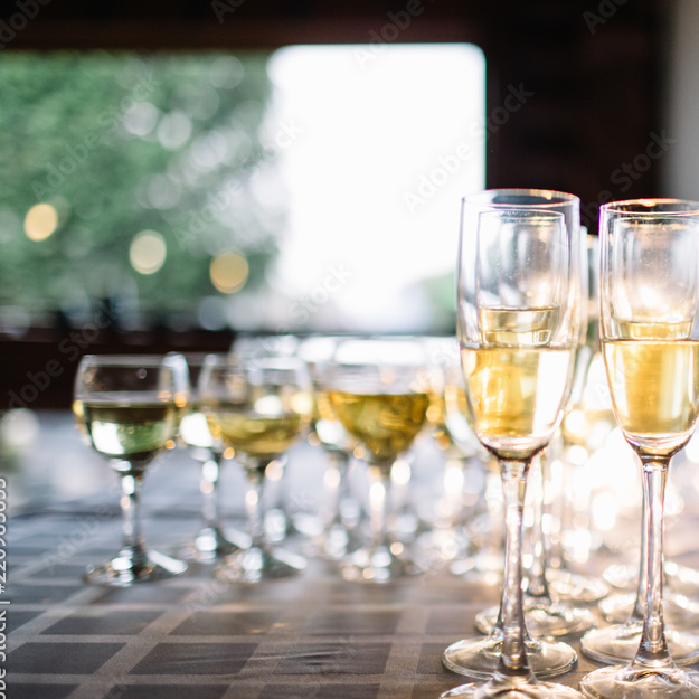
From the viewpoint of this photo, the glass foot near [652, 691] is 49.9 cm away.
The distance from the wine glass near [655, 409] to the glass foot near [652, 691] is 11.8 cm.
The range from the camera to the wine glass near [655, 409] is 52.7 cm.
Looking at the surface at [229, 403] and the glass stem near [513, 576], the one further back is the surface at [229, 403].
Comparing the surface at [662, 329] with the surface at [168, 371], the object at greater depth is the surface at [168, 371].
